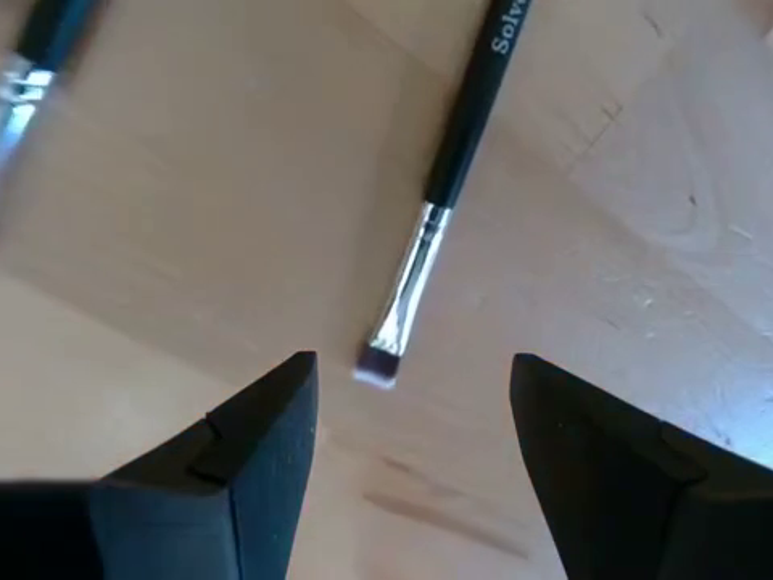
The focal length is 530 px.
Compute the distance along the gripper's forward axis from the finger tips to the brush located at <446, 178>. In inches, please. Answer in JSON. -> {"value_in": 1}
Say whether I should move up or down, in my camera's view, to point at the brush located at <446, 178>. Answer in JSON. -> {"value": "up"}
